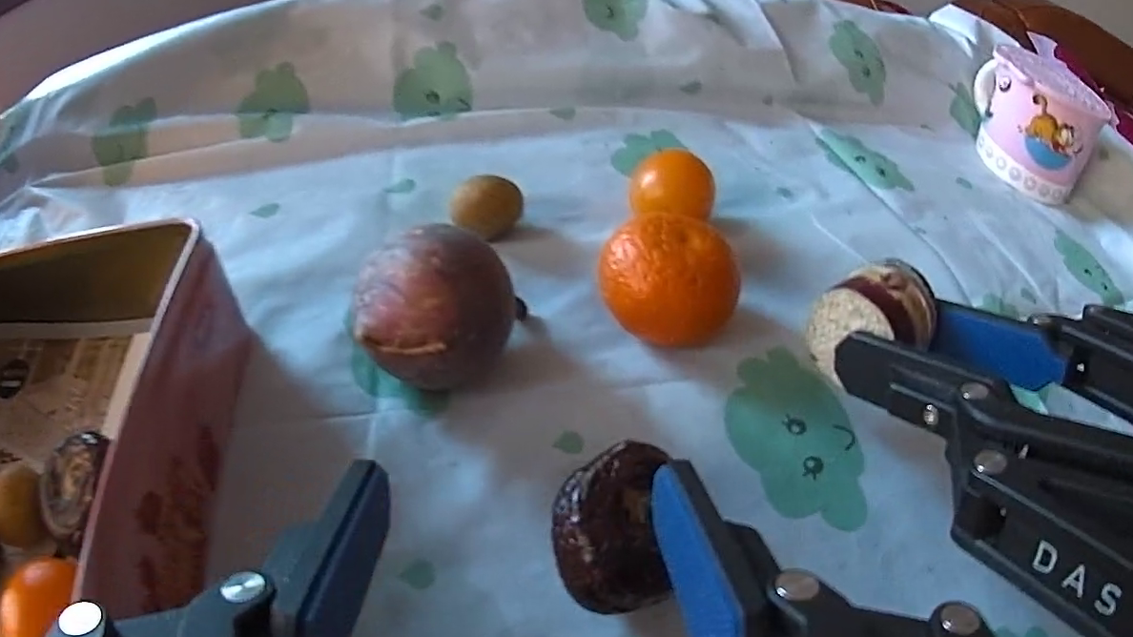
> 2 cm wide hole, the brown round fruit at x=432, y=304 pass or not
nope
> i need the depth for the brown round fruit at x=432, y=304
roughly 14.9 cm
